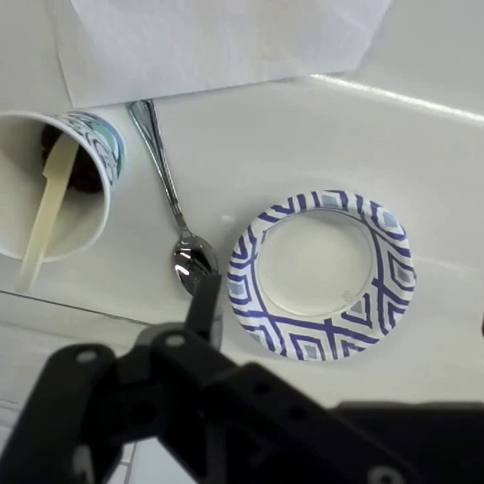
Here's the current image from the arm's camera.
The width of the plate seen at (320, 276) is 14.8 centimeters.
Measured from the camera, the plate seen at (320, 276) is 42.8 centimeters away.
